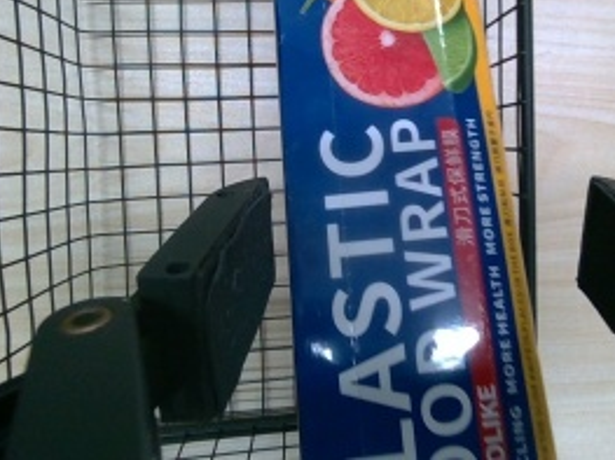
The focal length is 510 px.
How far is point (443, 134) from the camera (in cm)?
11.3
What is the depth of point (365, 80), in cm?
11.5
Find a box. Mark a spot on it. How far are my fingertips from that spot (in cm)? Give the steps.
Where the fingertips would meet: at (422, 213), depth ≈ 11.4 cm
Box: at (422, 386), depth ≈ 9.9 cm
Ahead = object depth - fingertip depth = 9.9 - 11.4 = -1.5 cm
Right of the fingertips ≈ -0.1 cm
Down from the fingertips ≈ 3.3 cm
Straight-line distance = √(ahead² + right² + down²) = √((-1.5)² + (-0.1)² + 3.3²) = 3.6 cm
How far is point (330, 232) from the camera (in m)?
0.10
